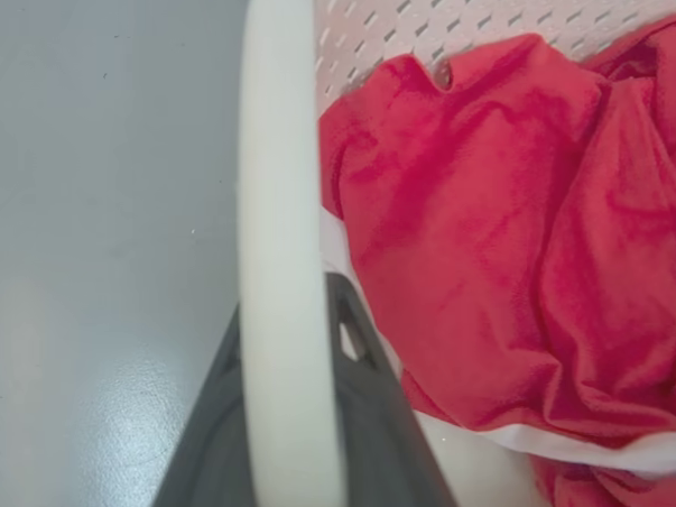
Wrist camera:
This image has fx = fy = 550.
Operator: How far off is the spot at pixel column 65, row 17 from whoever took this picture? Report lengths in inches.
Robot: Approx. 8.0 inches
Operator: How far into the scene is the spot at pixel column 460, row 126, counting from the camera? Report lengths in inches.
Robot: Approx. 7.4 inches
Operator: What's the distance from my viewpoint to the spot at pixel column 487, row 301? Report lengths in inches.
Robot: Approx. 7.2 inches
Operator: Depth to the spot at pixel column 487, row 331, please. Report lengths in inches.
Robot: Approx. 7.1 inches
Operator: Which one is closer to the lens, the spot at pixel column 130, row 411 or the spot at pixel column 407, row 82, in this image?
Robot: The spot at pixel column 407, row 82
Operator: How far is the spot at pixel column 630, row 350 from me, looking through this camera? Report lengths in inches.
Robot: Approx. 6.9 inches
